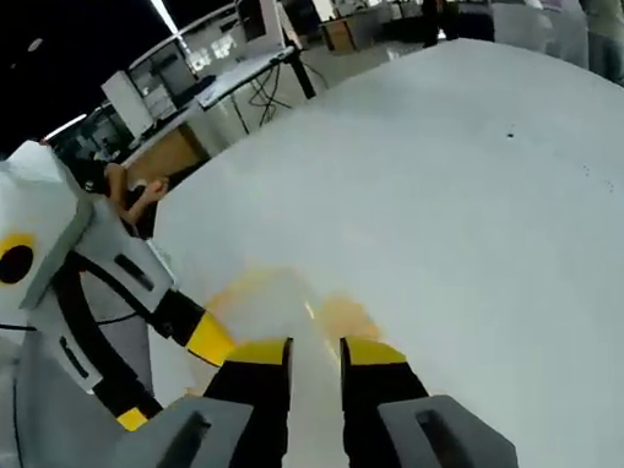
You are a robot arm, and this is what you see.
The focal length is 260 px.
Tell me the distance between point [489, 250] and the spot at pixel [276, 294]. In mm, please. Leave out the unit.
223
From this vantage point, how far off is point [178, 87]? In mm, please. Leave out the unit.
3419
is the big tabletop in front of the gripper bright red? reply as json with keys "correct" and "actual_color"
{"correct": false, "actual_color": "white"}
How far away does the spot at pixel [276, 294] sit from the point where this was shot? In mm, please. Leave out the unit.
272
Okay, point [383, 58] versus point [489, 250]: which one's closer to the camera?
point [489, 250]
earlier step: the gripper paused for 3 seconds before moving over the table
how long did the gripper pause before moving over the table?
3 seconds
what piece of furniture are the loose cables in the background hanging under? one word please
desk
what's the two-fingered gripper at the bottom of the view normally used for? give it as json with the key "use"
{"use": "grasping and holding objects"}
